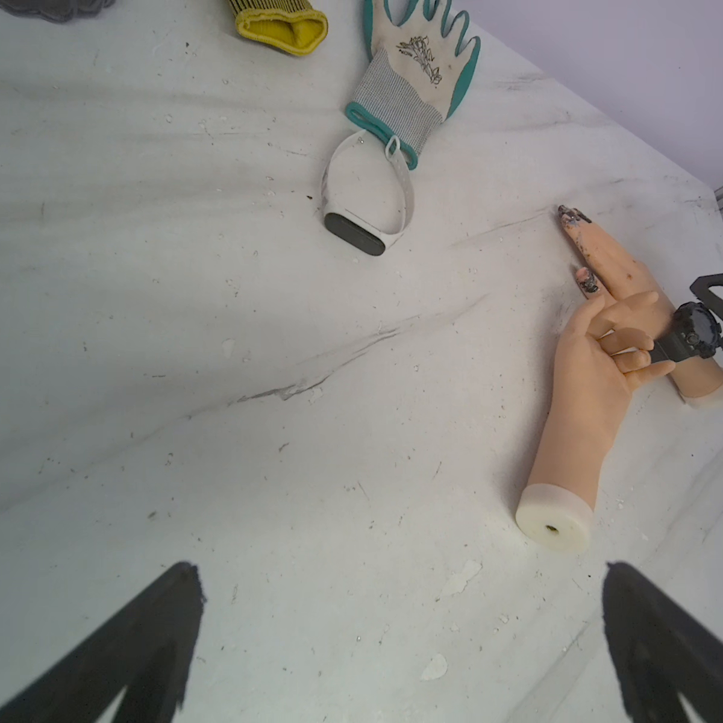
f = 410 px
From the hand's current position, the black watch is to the right.
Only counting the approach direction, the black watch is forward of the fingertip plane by 12.2 inches.
